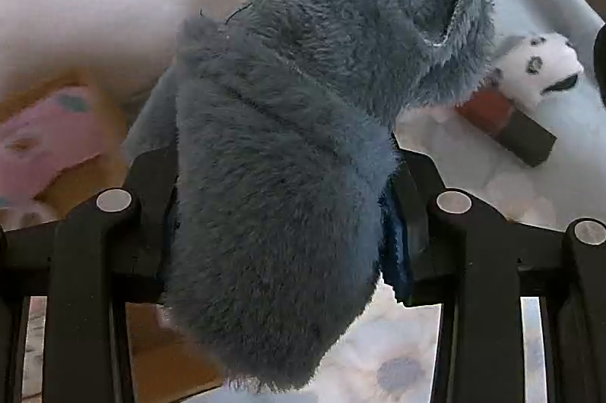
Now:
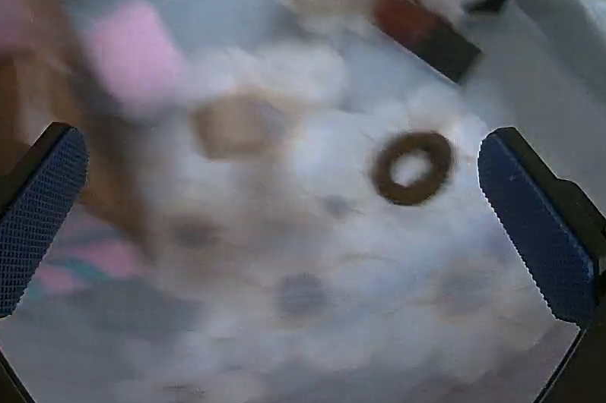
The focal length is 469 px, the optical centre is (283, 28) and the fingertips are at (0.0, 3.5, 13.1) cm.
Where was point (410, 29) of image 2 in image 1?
[494, 120]
